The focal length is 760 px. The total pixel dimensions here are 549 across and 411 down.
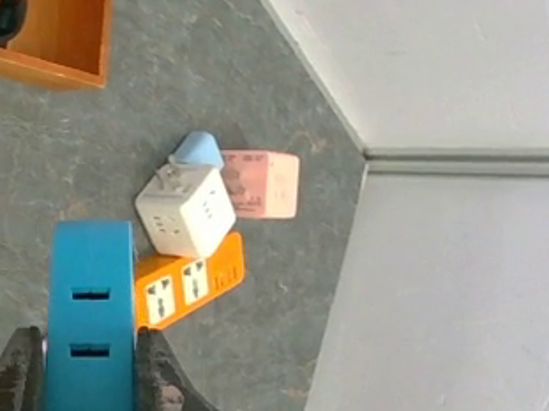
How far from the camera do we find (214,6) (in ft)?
2.336

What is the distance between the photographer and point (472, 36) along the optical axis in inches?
32.31

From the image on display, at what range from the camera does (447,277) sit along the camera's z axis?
3.199 ft

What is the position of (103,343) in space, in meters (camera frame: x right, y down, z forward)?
(-0.031, 0.025, 0.135)

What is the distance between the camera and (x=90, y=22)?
0.513m

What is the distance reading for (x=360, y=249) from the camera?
1.023 meters

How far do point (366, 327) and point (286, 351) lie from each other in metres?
0.143

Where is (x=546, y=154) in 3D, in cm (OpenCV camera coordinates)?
(30.6, -5.7, 98.3)

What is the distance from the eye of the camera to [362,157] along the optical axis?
1033 mm

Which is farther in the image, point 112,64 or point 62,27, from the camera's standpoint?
point 112,64

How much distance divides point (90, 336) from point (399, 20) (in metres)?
0.731

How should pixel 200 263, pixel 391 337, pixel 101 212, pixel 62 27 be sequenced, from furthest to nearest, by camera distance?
1. pixel 391 337
2. pixel 200 263
3. pixel 101 212
4. pixel 62 27

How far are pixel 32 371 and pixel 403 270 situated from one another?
90.7 cm

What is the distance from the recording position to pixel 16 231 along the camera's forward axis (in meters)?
0.506

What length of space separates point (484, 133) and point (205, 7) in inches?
16.70

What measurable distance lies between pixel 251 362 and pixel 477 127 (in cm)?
39.6

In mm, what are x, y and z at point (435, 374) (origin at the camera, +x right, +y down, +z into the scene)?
(177, 195, 923)

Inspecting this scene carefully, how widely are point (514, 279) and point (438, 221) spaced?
4.60 inches

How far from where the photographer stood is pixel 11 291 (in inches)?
19.82

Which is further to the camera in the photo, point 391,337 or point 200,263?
point 391,337

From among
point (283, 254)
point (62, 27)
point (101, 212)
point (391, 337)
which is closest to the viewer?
point (62, 27)

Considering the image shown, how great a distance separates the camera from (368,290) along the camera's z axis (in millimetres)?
1002
